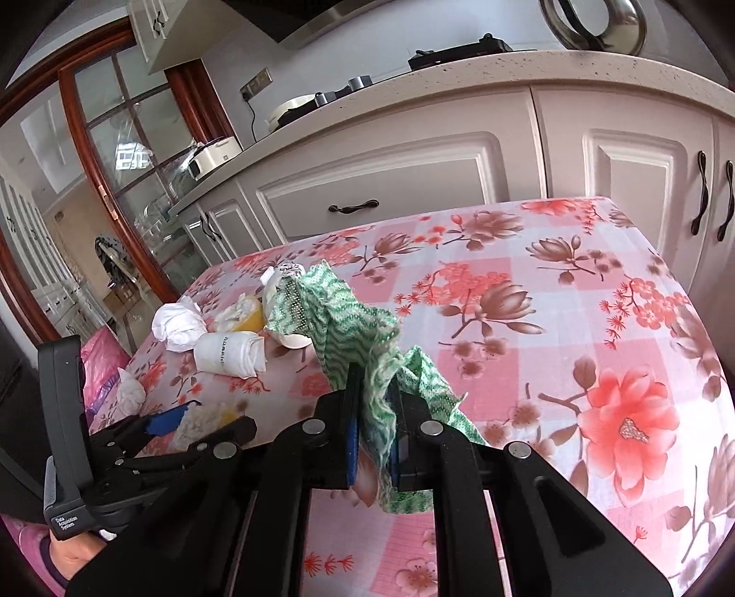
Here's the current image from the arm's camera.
Compute the depth of the spot at (169,118) in camera coordinates. In inches, please.
Around 41.5 inches.
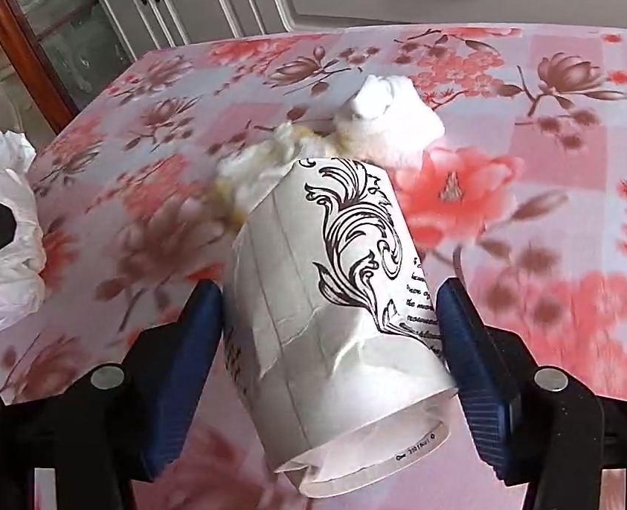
Compute the depth of the spot at (260,375) in camera coordinates. In inches, please.
Around 3.6 inches.
